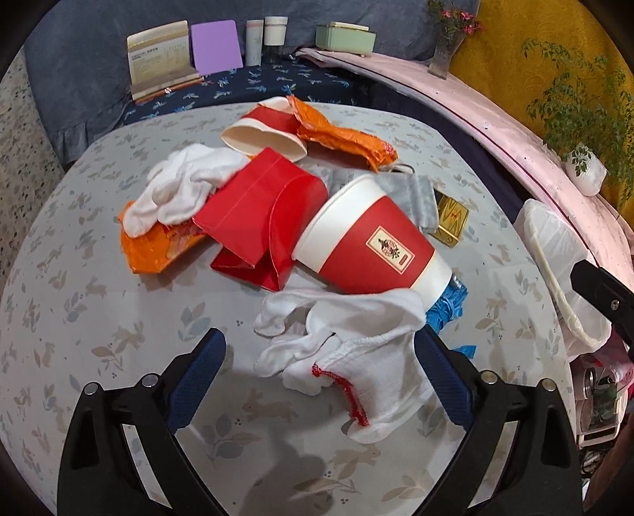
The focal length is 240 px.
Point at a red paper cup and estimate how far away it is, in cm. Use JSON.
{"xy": [359, 242], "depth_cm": 13.5}
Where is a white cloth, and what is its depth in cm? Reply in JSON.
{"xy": [181, 181], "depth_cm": 14.5}
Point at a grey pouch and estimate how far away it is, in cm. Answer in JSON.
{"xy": [410, 190], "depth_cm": 20.0}
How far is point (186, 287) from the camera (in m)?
0.15
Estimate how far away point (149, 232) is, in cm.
14.8
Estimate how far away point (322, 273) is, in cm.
14.8
